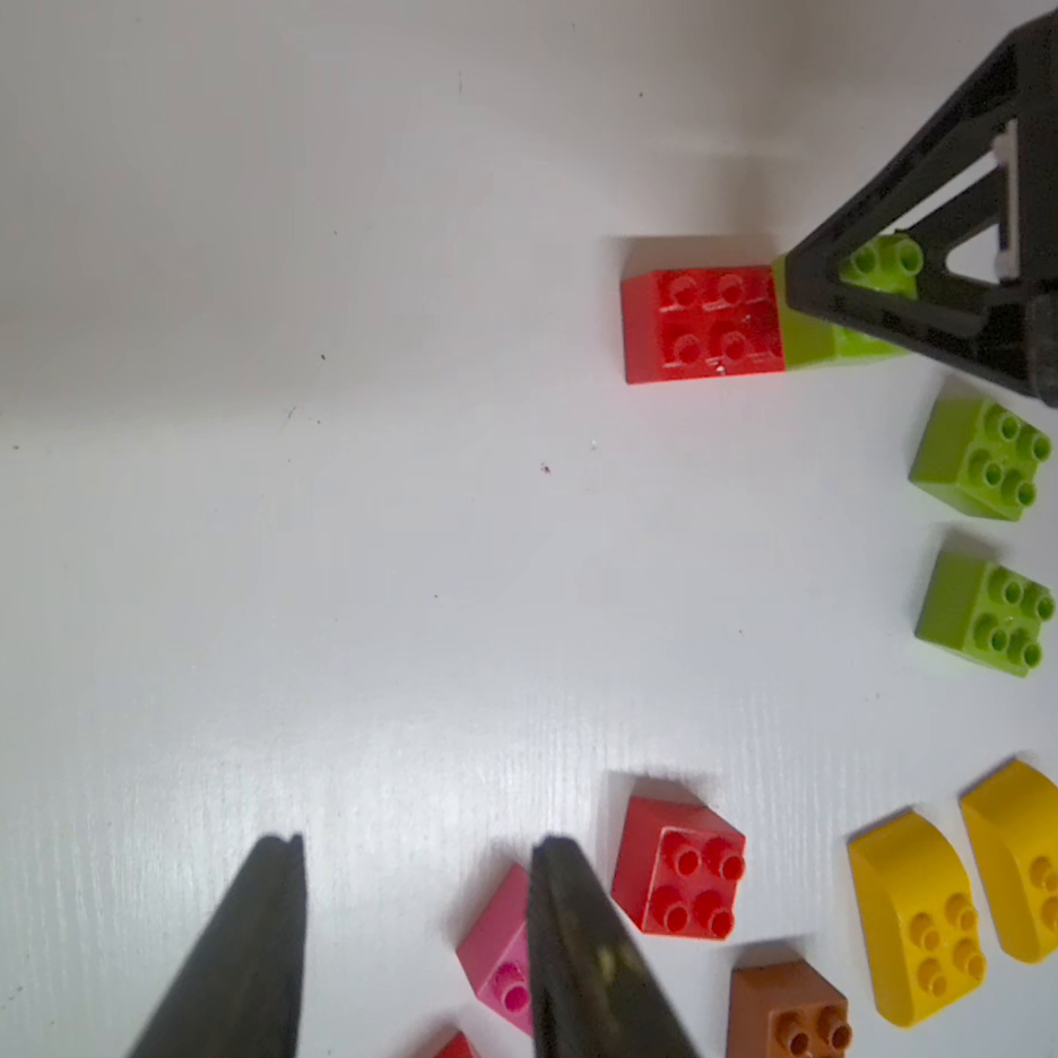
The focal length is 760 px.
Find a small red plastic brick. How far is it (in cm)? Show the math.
Position in the image: (704, 329)
Opposite edges: (624, 329), (779, 316)
Size in pixels = √((779 − 624)² + (329 − 316)²) = 156 px
Physical size ≈ 4.8 cm
Depth = focal length × physical size ÷ size in pixels = 760 × 4.8 ÷ 156 = 23.4 cm
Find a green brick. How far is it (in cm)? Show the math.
Position in the image: (982, 612)
Opposite edges: (972, 659), (1004, 567)
Size in pixels = √((1004 − 972)² + (659 − 567)²) = 97 px
Physical size ≈ 3.2 cm
Depth = focal length × physical size ÷ size in pixels = 760 × 3.2 ÷ 97 = 25.1 cm
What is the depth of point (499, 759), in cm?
23.8
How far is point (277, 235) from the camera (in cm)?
21.7
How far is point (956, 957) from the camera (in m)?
0.26
